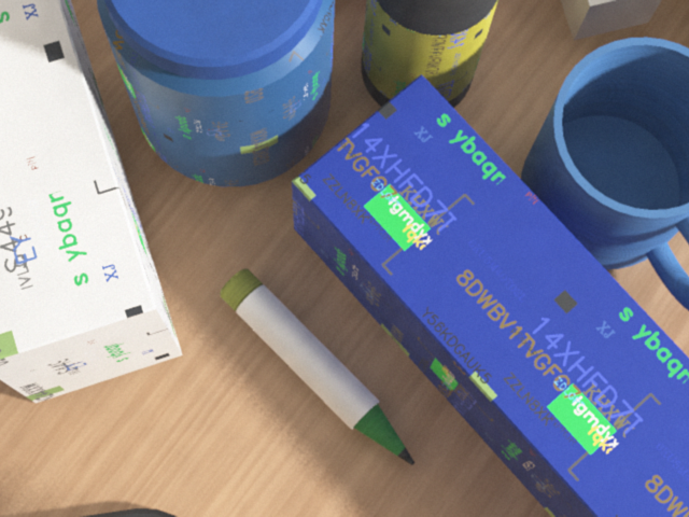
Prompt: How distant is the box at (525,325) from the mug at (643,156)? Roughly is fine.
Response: 12cm

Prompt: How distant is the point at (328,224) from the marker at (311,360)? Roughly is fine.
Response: 6cm

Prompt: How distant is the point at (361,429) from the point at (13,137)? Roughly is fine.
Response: 17cm

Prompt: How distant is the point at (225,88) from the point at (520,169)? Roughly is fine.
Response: 16cm

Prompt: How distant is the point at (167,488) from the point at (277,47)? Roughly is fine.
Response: 19cm

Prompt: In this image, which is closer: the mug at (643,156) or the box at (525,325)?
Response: the box

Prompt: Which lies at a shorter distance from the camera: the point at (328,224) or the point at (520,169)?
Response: the point at (328,224)

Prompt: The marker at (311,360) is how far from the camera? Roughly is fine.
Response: 51cm

